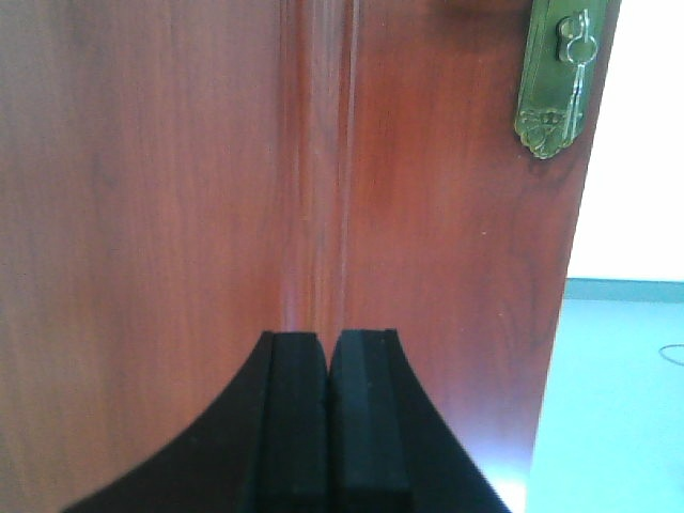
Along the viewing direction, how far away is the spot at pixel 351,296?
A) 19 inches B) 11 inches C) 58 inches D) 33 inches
A) 19 inches
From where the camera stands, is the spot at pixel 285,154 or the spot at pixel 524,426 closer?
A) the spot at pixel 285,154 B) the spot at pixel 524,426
A) the spot at pixel 285,154
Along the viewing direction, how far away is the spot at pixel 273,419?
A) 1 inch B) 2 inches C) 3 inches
C) 3 inches
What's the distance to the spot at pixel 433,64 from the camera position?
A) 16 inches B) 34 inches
A) 16 inches
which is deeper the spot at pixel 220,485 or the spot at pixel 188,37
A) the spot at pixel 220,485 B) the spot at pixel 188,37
B) the spot at pixel 188,37
